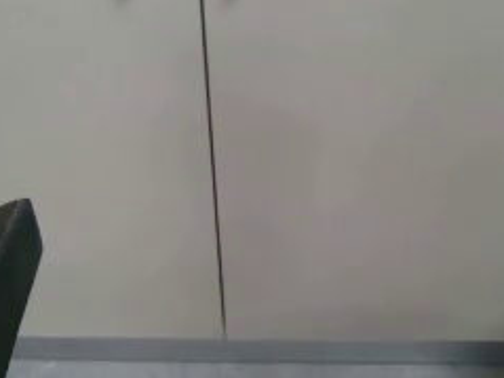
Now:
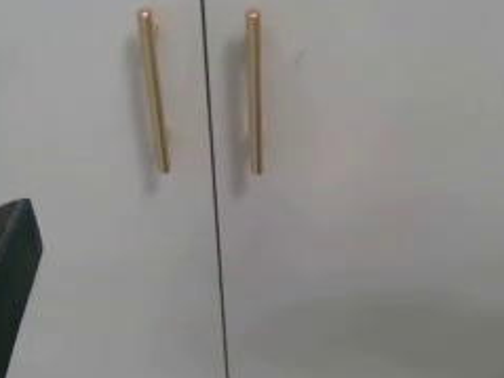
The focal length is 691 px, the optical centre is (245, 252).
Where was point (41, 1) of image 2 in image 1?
out of view
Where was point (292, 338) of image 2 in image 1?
[296, 214]
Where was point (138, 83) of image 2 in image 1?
out of view
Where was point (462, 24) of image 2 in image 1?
out of view
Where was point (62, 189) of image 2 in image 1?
out of view
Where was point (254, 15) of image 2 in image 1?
out of view
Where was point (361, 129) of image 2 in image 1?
out of view
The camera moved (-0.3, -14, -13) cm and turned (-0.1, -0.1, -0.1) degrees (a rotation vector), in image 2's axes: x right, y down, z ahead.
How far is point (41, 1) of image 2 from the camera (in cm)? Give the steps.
Same point in image 1: out of view, so can't triangulate
Estimated depth ≈ 52.6 cm
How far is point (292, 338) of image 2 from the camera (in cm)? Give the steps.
Same point in image 1: (296, 214)
Lens distortion: small
Without the rotation = (296, 214) rotated by (0.1, 0.1, 0.1) degrees = (297, 213)
Disparity in y = 213 − 338 = -125 px
Pixels from centre = 213 − 252 = -39 px
Depth = (focal length × move down − pixels from centre × move ahead) ÷ disparity = (691 × (-14) − (-39) × (-13)) ÷ (-125) = (-9674 − 507) ÷ (-125) = -10181 ÷ (-125) = 81.4 cm
